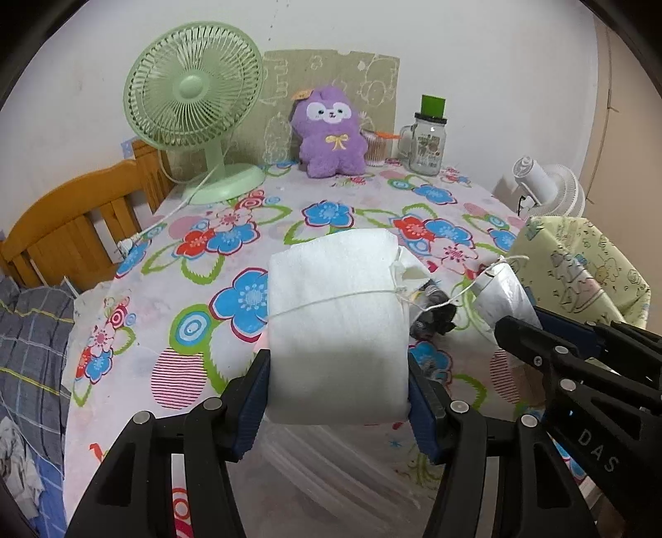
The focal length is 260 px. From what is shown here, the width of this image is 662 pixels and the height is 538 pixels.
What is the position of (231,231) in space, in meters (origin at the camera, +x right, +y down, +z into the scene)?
(-0.139, -0.078, 0.321)

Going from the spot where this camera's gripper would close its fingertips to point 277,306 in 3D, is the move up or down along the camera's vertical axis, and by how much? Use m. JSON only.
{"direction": "up", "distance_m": 0.027}

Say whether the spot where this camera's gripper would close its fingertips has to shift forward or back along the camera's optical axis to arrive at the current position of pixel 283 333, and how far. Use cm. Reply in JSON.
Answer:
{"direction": "back", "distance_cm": 2.0}

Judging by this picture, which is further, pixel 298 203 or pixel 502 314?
pixel 298 203

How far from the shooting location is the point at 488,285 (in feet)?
0.407

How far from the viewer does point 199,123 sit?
0.270 metres

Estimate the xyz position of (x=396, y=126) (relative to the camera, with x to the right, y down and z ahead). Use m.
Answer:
(0.159, -0.412, 0.535)

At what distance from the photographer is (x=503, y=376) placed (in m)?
0.175

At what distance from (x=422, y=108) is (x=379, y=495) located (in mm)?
601

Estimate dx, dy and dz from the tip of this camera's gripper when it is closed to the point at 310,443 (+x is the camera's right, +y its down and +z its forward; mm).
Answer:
(-15, 67, 15)

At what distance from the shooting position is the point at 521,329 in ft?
0.337

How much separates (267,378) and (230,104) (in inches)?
14.57

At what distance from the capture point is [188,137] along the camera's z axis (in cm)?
27.9

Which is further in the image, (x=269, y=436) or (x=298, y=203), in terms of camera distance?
(x=298, y=203)

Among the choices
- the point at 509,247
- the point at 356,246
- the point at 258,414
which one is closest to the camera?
the point at 258,414

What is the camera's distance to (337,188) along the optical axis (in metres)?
0.418

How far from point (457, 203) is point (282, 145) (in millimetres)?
403

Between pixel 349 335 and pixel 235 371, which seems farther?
pixel 235 371

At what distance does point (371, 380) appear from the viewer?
0.095 m

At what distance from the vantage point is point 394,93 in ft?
1.547

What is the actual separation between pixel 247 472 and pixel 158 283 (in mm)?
229

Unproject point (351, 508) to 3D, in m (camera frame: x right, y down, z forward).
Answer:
(0.010, 0.134, 0.113)

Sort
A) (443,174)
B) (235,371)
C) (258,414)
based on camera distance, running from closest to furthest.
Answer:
1. (258,414)
2. (235,371)
3. (443,174)

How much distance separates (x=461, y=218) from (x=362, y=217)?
0.166 m

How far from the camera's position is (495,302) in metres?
0.122

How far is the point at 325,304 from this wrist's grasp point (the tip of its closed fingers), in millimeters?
38

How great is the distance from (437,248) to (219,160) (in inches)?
15.93
